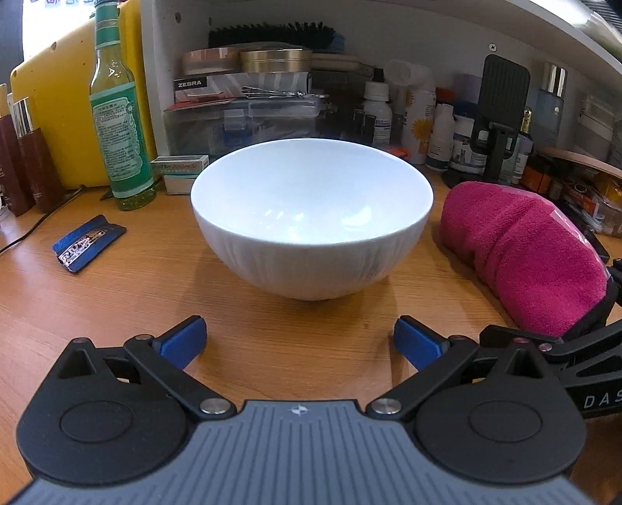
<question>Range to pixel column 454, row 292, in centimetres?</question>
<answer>I'd estimate 16.3cm.</answer>
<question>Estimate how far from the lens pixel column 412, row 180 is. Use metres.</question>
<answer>It's roughly 0.143m from the lens.</answer>
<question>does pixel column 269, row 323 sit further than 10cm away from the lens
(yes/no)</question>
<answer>yes</answer>
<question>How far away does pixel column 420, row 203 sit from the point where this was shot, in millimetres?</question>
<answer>128mm.</answer>
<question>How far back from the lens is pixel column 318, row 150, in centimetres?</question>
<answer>18.0cm from the camera.</answer>
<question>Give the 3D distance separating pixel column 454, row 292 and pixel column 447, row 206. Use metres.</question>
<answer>Somewhere around 0.080m.</answer>
